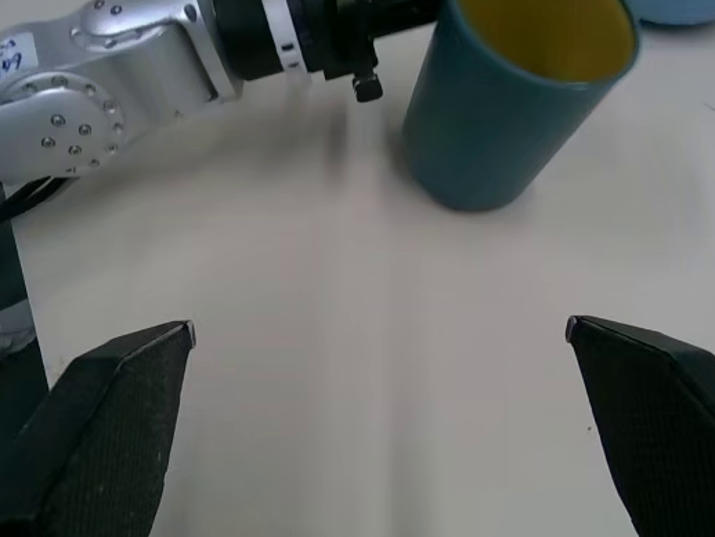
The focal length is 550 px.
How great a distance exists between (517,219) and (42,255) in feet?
0.80

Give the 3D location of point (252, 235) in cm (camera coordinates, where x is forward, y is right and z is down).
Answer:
(28.0, -5.4, -1.6)

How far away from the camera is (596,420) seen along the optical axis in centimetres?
9.3

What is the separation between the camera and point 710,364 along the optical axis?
0.238ft

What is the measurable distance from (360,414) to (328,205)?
115 millimetres

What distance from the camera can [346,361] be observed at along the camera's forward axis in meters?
0.24

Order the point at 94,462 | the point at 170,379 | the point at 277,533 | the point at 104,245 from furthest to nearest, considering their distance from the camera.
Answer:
the point at 104,245
the point at 277,533
the point at 170,379
the point at 94,462

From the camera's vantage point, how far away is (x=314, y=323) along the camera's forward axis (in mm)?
249

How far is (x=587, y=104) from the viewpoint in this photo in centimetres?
21.5

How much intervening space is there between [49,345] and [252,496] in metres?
0.12

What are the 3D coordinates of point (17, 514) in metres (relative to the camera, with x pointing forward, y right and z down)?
(0.053, -0.034, 0.024)

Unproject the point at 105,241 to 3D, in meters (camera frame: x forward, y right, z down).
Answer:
(0.283, -0.130, -0.014)

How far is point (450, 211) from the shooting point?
0.29m

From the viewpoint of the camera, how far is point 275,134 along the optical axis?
32.2cm

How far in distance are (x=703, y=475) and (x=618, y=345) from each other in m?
0.03

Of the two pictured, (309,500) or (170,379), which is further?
(309,500)

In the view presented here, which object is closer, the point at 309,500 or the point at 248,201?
the point at 309,500

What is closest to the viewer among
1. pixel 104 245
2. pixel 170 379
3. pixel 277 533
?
pixel 170 379

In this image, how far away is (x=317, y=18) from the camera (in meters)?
0.22

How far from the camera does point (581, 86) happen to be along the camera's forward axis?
204 mm

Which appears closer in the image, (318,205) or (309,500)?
(309,500)

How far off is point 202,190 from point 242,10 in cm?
10.5

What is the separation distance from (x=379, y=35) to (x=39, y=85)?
0.14 meters
